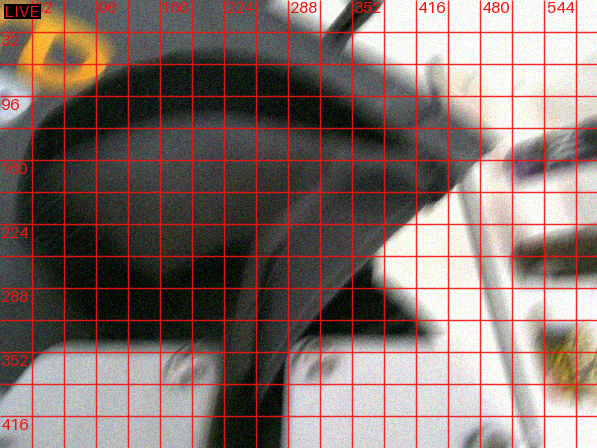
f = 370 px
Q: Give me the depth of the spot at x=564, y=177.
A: 67.3 cm
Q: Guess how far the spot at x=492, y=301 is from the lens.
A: 49.6 cm
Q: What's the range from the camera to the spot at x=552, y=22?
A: 51.2 cm
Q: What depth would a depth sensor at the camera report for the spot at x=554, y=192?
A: 64.8 cm
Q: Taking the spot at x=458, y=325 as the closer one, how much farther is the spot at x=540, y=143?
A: 7.2 cm
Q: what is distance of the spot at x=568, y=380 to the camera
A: 49.0 cm
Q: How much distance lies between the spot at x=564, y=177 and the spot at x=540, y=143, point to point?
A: 21.1 cm
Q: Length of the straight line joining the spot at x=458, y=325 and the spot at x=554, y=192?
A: 37.2 cm
